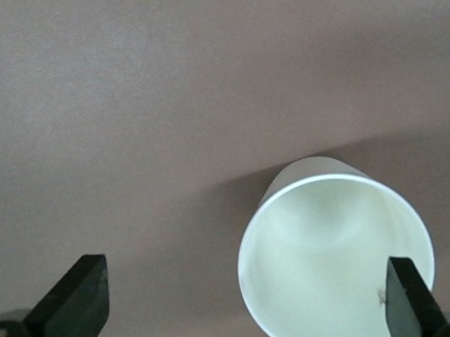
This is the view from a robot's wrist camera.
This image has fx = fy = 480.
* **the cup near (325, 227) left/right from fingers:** 1.5 inches right
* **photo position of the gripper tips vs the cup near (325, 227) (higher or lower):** lower
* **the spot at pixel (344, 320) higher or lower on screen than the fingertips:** lower
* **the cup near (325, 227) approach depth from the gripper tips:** 4.0 inches
